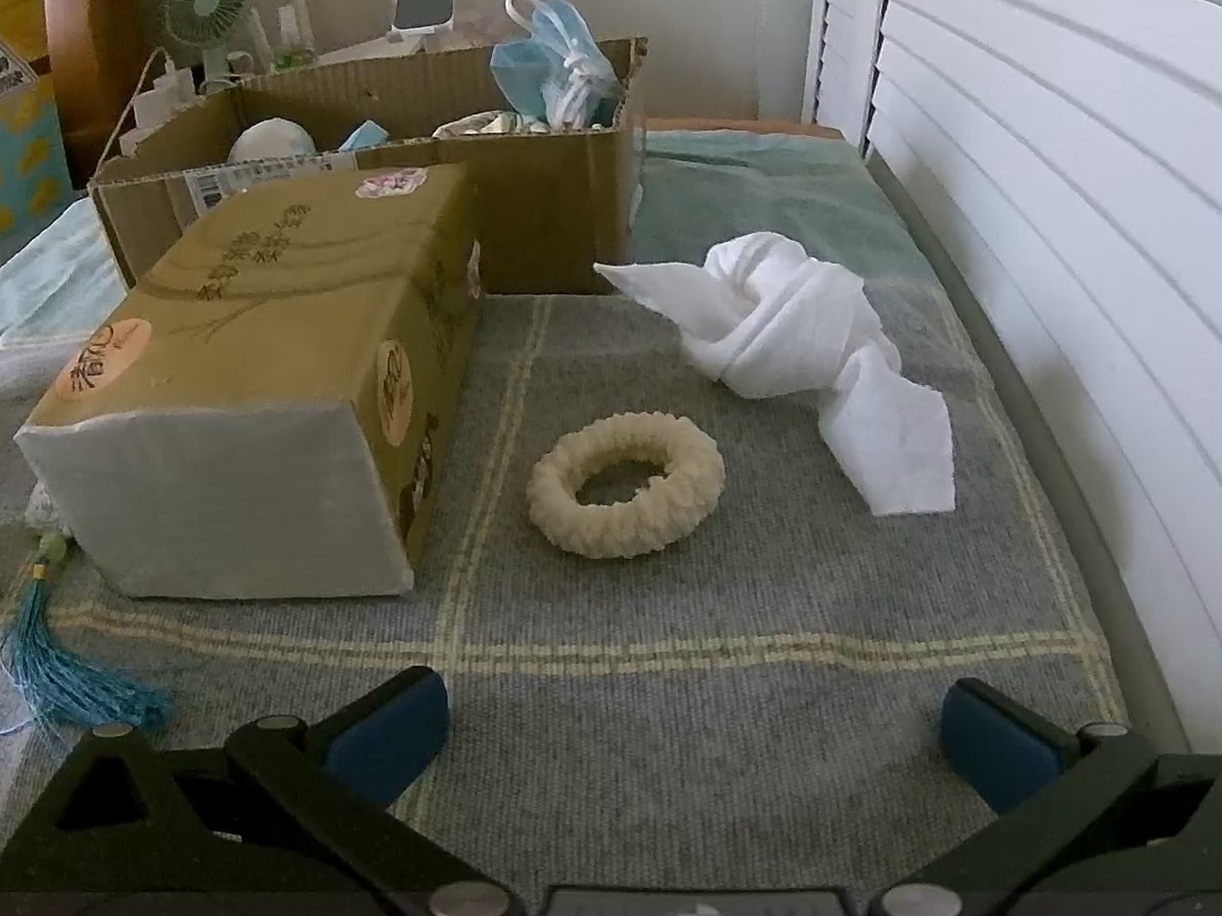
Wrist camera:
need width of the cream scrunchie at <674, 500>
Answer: about 4.7 cm
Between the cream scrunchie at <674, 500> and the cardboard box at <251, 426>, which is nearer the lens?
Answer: the cardboard box
